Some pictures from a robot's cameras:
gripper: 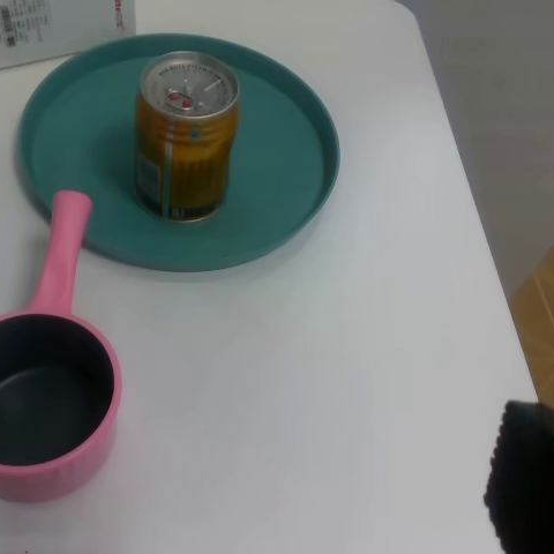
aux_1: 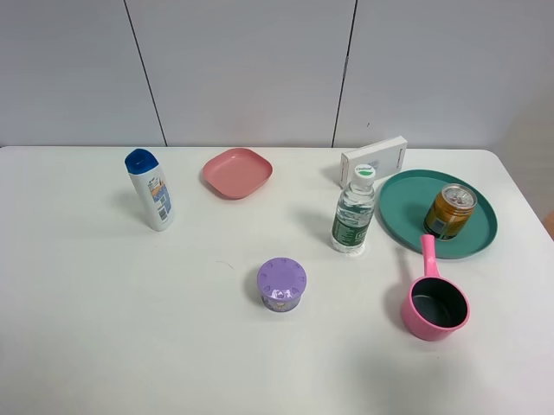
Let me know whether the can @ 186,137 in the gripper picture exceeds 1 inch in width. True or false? True
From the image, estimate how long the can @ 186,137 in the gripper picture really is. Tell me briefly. Looks like 4.2 inches.
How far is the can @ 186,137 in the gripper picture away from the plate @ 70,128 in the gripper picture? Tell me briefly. I get 5.5 inches.
